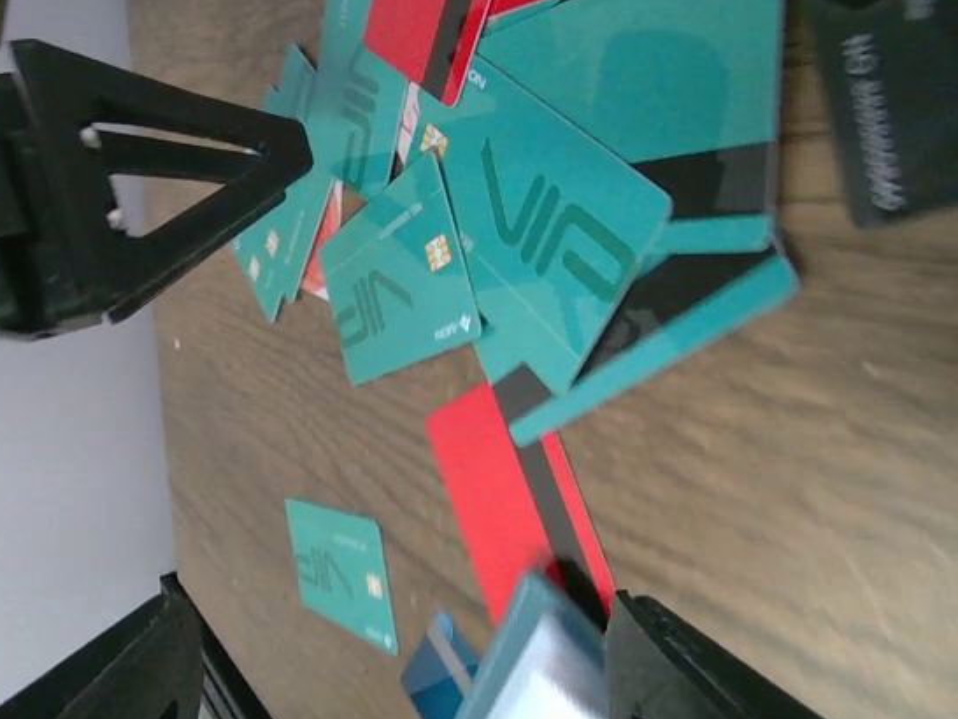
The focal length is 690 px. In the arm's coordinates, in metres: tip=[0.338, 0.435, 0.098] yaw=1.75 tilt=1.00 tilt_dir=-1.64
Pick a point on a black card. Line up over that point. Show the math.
Black card: pixel (885, 21)
Spot straight below the gripper: (737, 510)
Error right in the image ≈ 0.016 m
Error up in the image ≈ 0.086 m
Image right, in the arm's axes = (cos(yaw), sin(yaw)) = (cos(1.75), sin(1.75)) = (-0.178, 0.984)
Image up, in the arm's axes = (-sin(yaw), cos(yaw)) = (-0.984, -0.178)
Move = error right * image right + error up * image up = 0.016 * (-0.178, 0.984) + 0.086 * (-0.984, -0.178) = (-0.087, 0.000) m
Goal = tip + move = (0.338, 0.435) + (-0.087, 0.000) = (0.251, 0.435) m
Distance to move = sqrt((-0.087)^2 + 0.000^2) = 0.087 m
Lined up before moving (within 0.02 m)? 0.087 >= 0.02, so no
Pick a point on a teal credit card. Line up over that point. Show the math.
Teal credit card: pixel (393, 265)
Spot straight below the gripper: (737, 510)
Error right in the image ≈ -0.116 m
Error up in the image ≈ 0.043 m
Image right, in the arm's axes = (cos(yaw), sin(yaw)) = (cos(1.75), sin(1.75)) = (-0.178, 0.984)
Image up, in the arm's axes = (-sin(yaw), cos(yaw)) = (-0.984, -0.178)
Move = error right * image right + error up * image up = -0.116 * (-0.178, 0.984) + 0.043 * (-0.984, -0.178) = (-0.022, -0.122) m
Goal = tip + move = (0.338, 0.435) + (-0.022, -0.122) = (0.316, 0.313) m
Distance to move = sqrt((-0.022)^2 + (-0.122)^2) = 0.124 m
Lined up before moving (within 0.02 m)? 0.124 >= 0.02, so no
